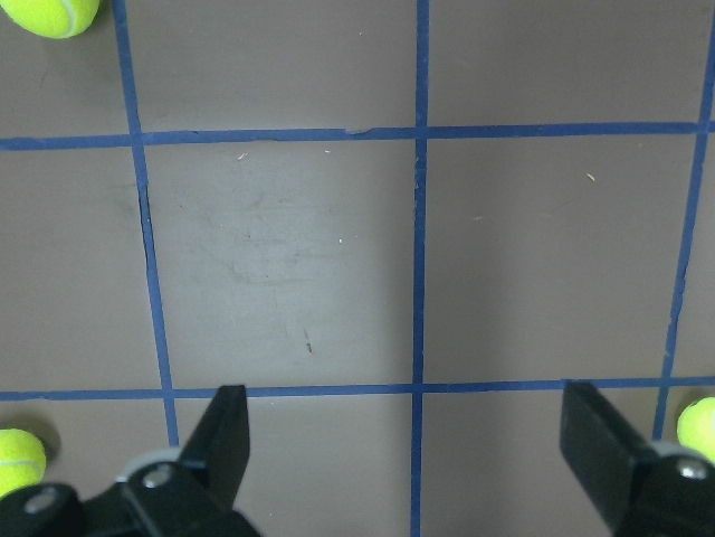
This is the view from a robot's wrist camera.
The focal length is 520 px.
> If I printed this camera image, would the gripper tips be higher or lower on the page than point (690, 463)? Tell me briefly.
In the camera image, the gripper tips appear higher than point (690, 463).
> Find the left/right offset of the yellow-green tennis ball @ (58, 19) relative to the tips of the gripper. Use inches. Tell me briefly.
Just about 9.3 inches to the left.
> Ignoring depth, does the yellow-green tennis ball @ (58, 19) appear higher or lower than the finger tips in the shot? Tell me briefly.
The yellow-green tennis ball @ (58, 19) is higher in the shot.
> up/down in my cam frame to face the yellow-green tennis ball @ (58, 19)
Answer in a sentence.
The answer is up.
